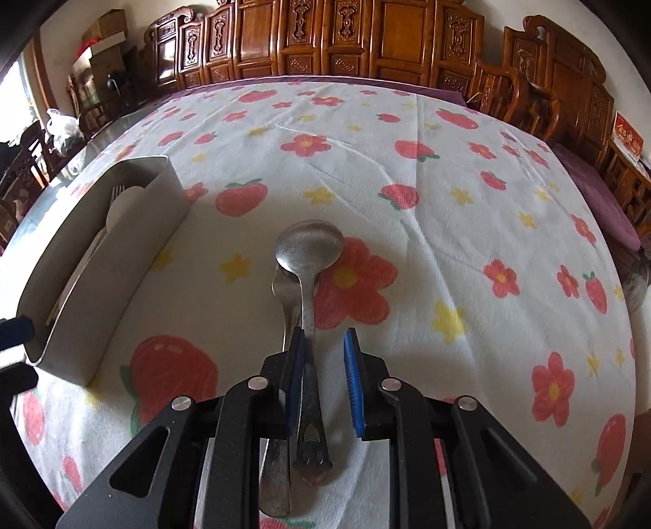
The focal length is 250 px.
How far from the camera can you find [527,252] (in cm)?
16.9

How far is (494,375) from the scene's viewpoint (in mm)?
119

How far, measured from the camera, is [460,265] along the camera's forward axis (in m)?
0.16

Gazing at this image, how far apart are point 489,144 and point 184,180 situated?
0.42 m

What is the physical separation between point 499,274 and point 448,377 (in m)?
0.09

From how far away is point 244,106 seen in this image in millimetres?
358

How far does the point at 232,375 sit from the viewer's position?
0.13 metres

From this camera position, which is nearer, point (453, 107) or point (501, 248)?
point (501, 248)

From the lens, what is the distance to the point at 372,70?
800 millimetres

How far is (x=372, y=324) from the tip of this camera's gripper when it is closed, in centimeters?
3.1

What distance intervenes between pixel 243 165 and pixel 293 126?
10.5 centimetres

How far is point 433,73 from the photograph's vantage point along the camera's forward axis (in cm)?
71.8

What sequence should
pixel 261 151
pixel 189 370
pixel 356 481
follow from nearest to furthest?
pixel 356 481, pixel 189 370, pixel 261 151

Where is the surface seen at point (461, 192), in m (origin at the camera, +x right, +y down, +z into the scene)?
(0.133, -0.080, 0.208)

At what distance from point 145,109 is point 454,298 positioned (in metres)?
0.98

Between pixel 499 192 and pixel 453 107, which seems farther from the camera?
pixel 453 107

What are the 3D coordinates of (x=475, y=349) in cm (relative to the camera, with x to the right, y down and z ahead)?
(9.4, 4.6, 13.0)

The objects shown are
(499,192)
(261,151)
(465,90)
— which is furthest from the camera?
(465,90)

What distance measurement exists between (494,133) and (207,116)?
0.51m

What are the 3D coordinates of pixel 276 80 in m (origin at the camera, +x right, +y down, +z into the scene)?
(-0.204, -0.838, 0.828)

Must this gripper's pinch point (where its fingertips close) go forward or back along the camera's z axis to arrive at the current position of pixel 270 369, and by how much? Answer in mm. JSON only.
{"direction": "back", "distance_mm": 40}

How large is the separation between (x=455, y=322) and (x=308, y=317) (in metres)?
0.09

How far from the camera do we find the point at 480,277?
15.7cm

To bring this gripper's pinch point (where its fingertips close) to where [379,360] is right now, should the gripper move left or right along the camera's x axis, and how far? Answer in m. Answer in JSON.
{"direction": "right", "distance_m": 0.022}

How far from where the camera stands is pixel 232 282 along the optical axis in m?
0.16

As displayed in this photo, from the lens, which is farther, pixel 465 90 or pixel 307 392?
pixel 465 90

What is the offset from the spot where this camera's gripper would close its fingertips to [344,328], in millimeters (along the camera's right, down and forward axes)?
(11, -5, 13)
